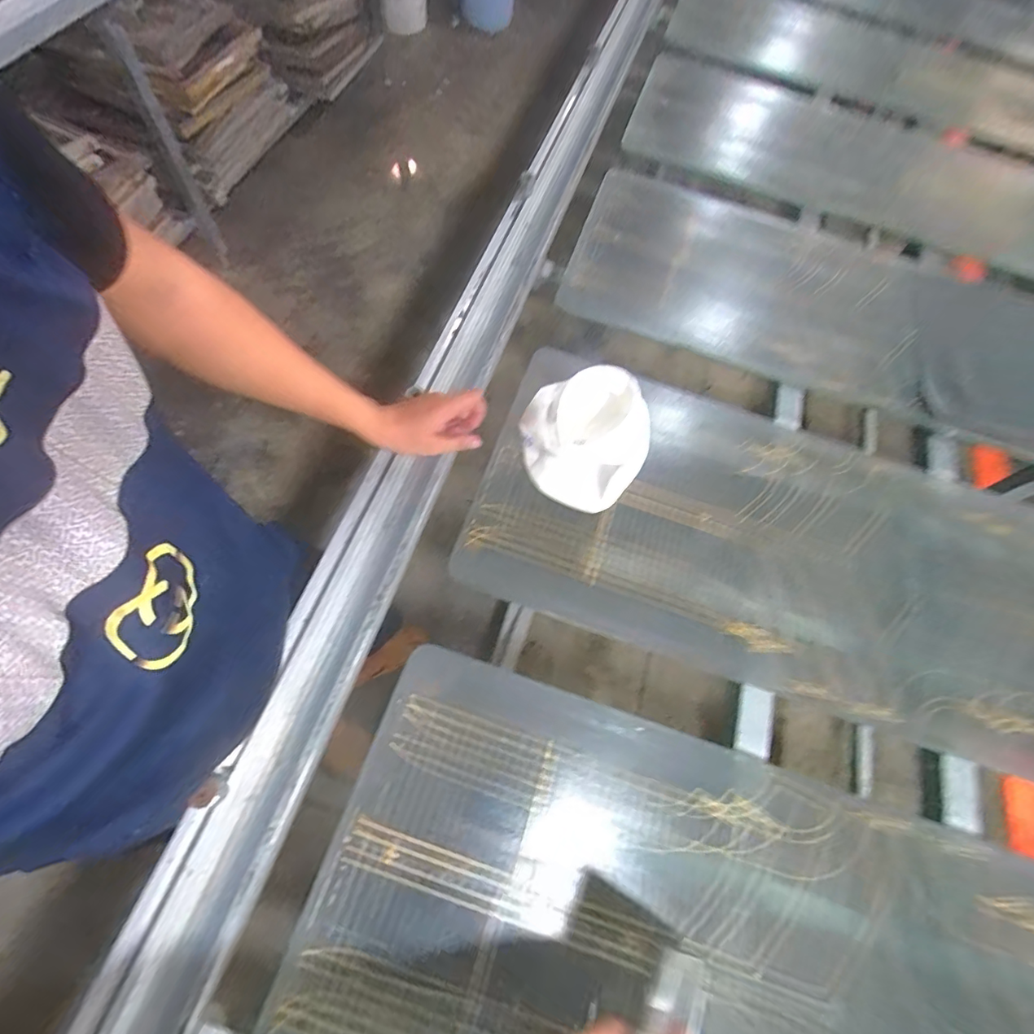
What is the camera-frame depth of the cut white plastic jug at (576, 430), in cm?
61.8
